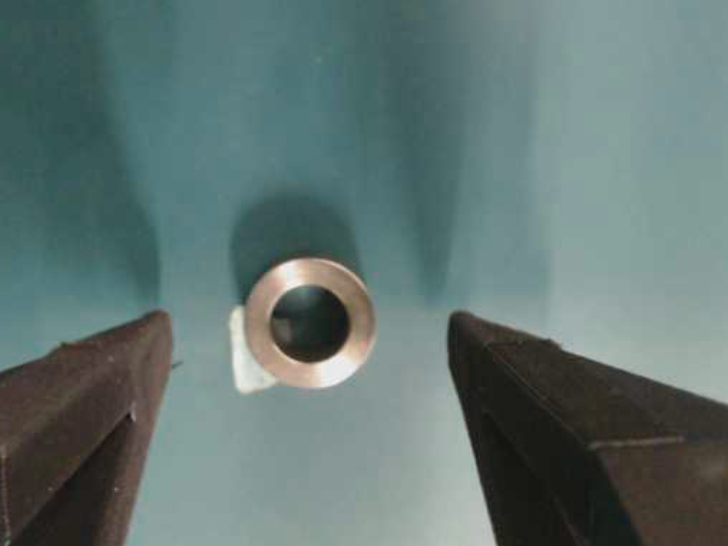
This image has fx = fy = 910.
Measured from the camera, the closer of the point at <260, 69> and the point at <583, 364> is the point at <583, 364>.
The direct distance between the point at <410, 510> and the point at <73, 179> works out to 3.6 inches.
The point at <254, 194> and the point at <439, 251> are 1.4 inches apart.
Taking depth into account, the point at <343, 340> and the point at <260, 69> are 2.0 inches apart.
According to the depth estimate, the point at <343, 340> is 6.7 inches from the camera.
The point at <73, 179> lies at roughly 6.4 inches from the camera.
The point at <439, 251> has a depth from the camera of 6.7 inches.
